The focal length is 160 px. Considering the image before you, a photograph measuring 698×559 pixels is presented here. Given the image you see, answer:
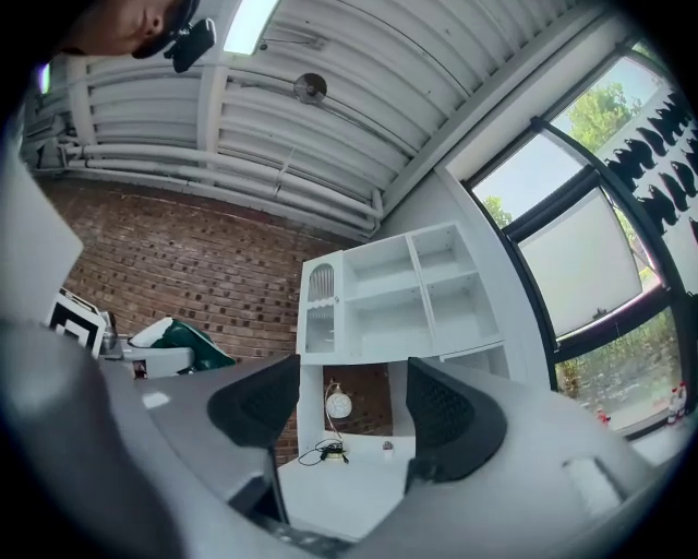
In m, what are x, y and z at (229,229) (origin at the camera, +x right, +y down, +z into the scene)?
(-0.997, -0.397, 1.159)

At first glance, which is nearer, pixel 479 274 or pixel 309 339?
pixel 479 274

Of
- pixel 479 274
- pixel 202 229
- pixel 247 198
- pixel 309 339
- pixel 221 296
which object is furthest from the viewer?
pixel 247 198

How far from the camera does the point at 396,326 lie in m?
0.91

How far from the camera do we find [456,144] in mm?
990

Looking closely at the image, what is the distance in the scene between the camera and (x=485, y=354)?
2.116 feet

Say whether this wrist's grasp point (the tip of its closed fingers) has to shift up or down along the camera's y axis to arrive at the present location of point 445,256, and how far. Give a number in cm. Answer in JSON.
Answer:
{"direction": "up", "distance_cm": 19.1}

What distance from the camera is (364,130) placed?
1.12 metres

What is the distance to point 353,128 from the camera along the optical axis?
1103 millimetres

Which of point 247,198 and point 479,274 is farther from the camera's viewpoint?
point 247,198

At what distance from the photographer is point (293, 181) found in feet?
3.72

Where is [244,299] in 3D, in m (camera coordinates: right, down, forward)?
(-0.724, 0.150, 1.017)

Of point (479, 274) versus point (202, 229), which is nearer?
point (479, 274)

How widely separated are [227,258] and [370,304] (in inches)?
42.67

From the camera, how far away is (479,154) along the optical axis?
945mm

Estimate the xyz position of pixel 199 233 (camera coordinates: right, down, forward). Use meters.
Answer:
(-1.197, -0.355, 1.012)

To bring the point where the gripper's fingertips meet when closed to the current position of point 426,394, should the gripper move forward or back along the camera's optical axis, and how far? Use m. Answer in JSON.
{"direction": "back", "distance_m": 0.041}

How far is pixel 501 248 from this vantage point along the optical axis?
0.70 m

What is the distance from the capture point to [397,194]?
4.842 feet

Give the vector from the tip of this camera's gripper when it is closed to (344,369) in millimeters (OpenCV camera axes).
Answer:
(-38, 624, 1019)

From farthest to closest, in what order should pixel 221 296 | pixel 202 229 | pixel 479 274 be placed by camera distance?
pixel 202 229, pixel 221 296, pixel 479 274

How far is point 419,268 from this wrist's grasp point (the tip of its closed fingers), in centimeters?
74.4

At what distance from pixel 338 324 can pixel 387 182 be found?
1522 millimetres

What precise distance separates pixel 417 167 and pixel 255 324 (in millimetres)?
1801

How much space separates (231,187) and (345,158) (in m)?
1.06

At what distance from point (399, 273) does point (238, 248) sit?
122.1cm

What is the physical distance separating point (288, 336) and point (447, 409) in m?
1.16
